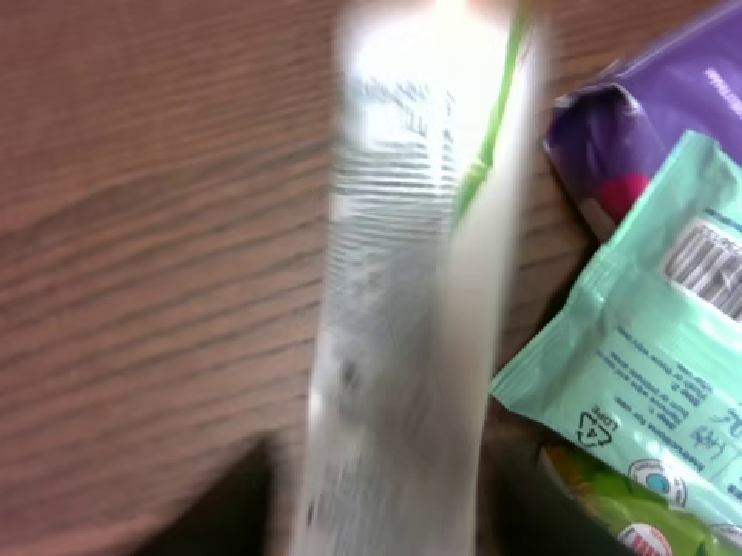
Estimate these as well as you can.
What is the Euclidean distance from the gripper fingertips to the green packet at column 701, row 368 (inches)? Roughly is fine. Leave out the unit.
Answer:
3
